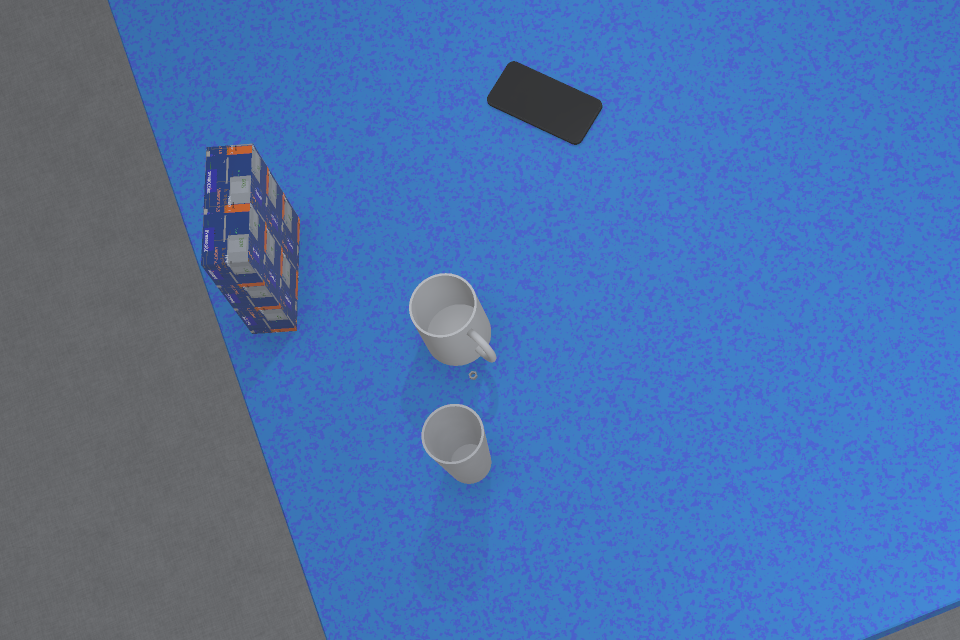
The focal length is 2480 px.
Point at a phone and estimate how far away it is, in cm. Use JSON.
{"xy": [544, 102], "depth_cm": 321.8}
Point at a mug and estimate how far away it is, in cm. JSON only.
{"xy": [451, 320], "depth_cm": 313.5}
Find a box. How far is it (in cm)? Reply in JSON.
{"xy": [250, 239], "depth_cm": 297.6}
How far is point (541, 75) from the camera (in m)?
3.234
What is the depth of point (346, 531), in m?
3.061
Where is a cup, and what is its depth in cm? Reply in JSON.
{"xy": [457, 442], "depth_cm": 305.8}
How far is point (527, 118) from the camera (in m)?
3.214
